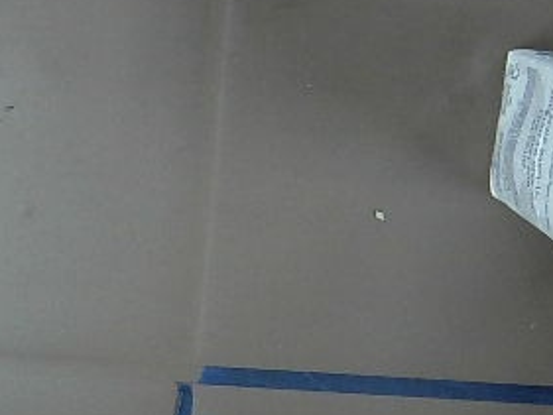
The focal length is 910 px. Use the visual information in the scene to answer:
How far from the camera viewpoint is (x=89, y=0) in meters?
0.40

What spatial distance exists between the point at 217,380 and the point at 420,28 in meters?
0.20

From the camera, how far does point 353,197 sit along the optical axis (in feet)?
1.46

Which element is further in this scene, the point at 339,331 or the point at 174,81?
the point at 339,331

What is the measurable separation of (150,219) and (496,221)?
0.17 meters

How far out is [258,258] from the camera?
0.45 meters

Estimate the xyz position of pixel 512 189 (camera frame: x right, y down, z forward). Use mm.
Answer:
(102, -9, 421)

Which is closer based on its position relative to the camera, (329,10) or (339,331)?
(329,10)

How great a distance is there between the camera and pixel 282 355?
1.521ft

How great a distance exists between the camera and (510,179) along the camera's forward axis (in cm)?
42.2

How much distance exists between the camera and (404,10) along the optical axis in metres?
0.42

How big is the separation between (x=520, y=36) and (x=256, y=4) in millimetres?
122

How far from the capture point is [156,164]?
42.6 cm

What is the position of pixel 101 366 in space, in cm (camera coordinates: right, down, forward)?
(-8.7, 7.9, 45.3)

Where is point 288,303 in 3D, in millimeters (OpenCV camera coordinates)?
(5, 47, 456)

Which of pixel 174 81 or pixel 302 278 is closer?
pixel 174 81

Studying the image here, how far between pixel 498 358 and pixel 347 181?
0.397 feet

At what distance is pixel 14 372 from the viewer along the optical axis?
44.7 centimetres

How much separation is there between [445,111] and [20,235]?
0.21m

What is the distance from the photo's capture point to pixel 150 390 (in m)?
0.46

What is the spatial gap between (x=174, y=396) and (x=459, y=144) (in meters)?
0.18
